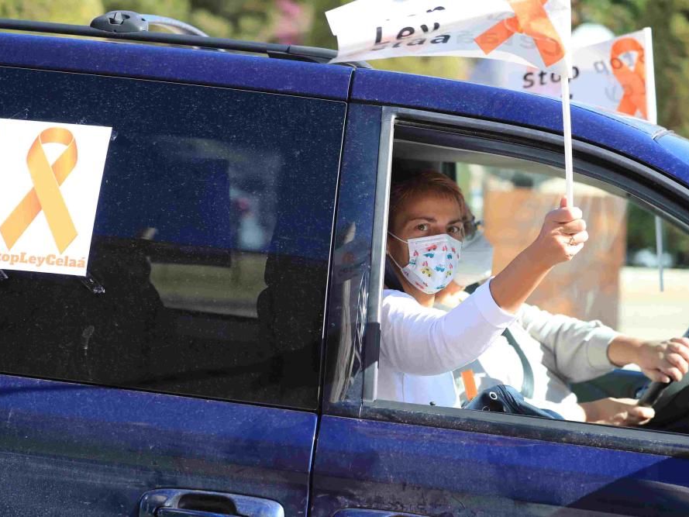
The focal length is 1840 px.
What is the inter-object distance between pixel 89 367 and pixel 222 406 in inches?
11.6

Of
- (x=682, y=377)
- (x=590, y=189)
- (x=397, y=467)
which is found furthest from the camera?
(x=590, y=189)

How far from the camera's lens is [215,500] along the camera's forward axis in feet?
11.4

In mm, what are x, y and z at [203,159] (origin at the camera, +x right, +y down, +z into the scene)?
(-288, -203, 3764)

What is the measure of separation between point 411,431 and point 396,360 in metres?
0.73

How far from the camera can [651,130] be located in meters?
3.98

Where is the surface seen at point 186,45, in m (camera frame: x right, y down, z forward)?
(-0.39, -0.52, 4.52)

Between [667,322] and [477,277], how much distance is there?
11456 mm

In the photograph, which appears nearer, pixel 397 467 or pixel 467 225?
pixel 397 467

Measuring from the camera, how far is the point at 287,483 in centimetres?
348

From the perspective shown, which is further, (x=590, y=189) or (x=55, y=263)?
(x=590, y=189)

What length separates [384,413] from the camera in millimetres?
3589

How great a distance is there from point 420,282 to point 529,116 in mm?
988

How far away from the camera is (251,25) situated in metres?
41.5

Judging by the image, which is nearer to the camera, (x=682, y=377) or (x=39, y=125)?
(x=39, y=125)

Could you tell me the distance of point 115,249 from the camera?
3725 millimetres

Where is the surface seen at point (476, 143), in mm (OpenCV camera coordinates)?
(282, -247, 3947)

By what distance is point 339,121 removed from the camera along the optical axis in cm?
379

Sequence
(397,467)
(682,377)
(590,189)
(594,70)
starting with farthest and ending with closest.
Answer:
(590,189)
(594,70)
(682,377)
(397,467)

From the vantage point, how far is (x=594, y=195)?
1589 cm

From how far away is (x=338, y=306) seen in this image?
143 inches

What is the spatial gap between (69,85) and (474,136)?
2.85 ft

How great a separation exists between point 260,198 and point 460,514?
773 mm
